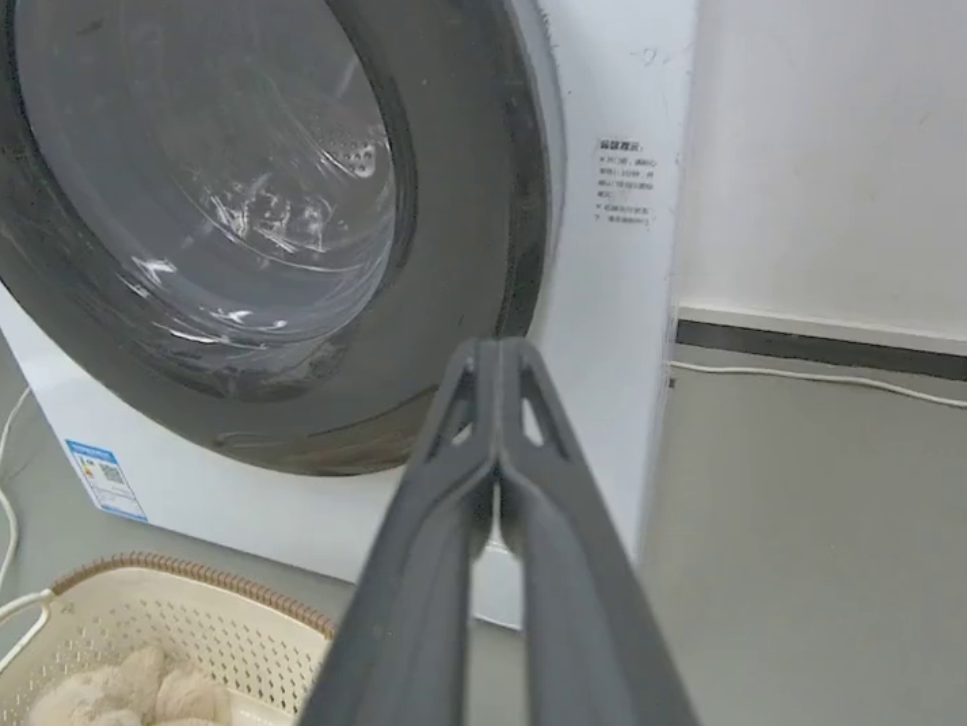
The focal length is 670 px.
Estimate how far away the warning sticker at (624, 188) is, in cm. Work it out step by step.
Actual size: about 4.4 cm
Opposite edges: (624, 224), (626, 139)
Size in the image = sqrt((626 - 624)^2 + (224 - 139)^2) = 85 px
Depth = focal length * actual size / size in the image = 670 * 4.4 / 85 = 34.7 cm
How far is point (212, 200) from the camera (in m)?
0.513
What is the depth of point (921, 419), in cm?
86.0
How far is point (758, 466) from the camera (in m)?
0.815
